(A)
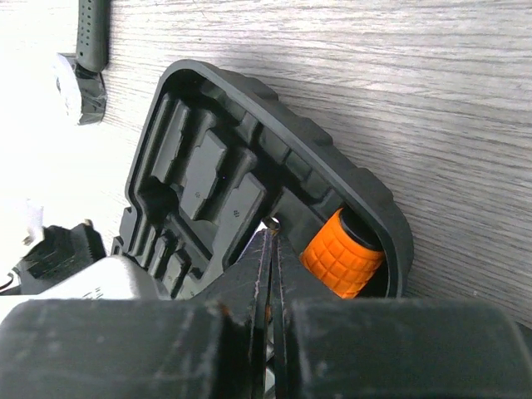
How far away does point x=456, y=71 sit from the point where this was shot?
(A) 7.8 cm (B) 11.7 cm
(B) 11.7 cm
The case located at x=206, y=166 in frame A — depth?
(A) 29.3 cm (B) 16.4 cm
(B) 16.4 cm
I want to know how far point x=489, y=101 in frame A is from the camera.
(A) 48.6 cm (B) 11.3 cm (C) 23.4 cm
(B) 11.3 cm
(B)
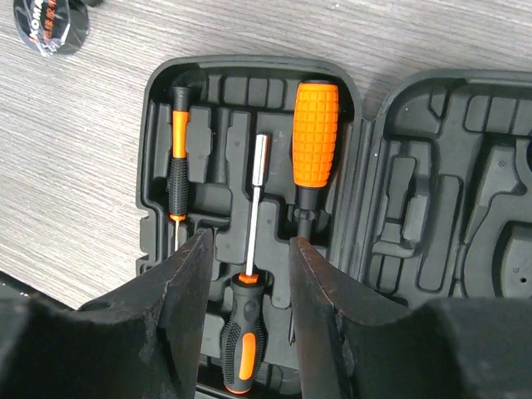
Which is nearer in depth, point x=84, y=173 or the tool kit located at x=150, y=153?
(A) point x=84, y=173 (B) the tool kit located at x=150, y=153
(B) the tool kit located at x=150, y=153
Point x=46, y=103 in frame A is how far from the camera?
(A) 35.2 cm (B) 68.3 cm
(A) 35.2 cm
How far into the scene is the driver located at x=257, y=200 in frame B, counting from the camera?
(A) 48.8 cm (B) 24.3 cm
(B) 24.3 cm
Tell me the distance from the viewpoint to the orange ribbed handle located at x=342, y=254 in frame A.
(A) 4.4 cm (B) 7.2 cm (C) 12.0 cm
(C) 12.0 cm
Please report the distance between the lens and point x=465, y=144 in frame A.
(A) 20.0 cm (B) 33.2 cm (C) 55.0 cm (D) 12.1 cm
(D) 12.1 cm
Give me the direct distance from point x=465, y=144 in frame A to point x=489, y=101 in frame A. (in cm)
1.5 cm
